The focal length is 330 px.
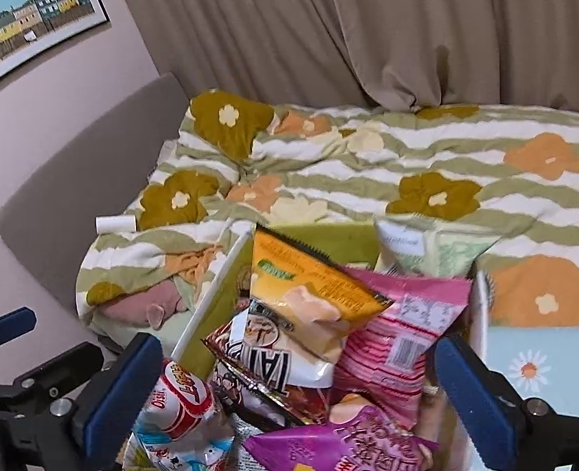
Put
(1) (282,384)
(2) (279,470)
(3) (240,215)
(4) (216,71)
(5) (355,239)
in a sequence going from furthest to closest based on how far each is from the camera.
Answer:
(4) (216,71) > (3) (240,215) > (5) (355,239) > (1) (282,384) > (2) (279,470)

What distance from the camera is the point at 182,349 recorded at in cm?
27.7

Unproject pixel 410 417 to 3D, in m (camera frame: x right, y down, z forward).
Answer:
(0.092, 0.138, 0.208)

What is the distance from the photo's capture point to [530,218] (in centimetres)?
59.3

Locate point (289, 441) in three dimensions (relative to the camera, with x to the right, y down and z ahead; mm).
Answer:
(-1, 126, 171)

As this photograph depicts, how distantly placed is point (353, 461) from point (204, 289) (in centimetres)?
59.6

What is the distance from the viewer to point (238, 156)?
1108 millimetres

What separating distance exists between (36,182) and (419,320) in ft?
3.868

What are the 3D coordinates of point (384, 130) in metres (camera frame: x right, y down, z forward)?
(0.309, -0.347, 0.996)

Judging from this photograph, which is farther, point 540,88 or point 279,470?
point 540,88

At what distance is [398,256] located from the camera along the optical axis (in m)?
0.235

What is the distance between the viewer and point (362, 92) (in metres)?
1.264

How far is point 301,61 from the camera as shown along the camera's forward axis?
124.1cm

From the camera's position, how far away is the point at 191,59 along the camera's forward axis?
1.321m

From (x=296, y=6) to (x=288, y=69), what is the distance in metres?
0.308

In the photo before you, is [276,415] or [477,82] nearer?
[276,415]

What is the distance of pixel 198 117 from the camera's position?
1.092 metres

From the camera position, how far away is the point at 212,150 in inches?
44.62

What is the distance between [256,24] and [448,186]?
1.020 meters

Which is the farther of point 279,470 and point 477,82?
point 477,82

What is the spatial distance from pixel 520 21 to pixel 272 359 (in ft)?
4.496

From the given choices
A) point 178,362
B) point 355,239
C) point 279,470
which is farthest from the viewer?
point 355,239

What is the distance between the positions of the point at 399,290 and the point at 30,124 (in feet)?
4.202
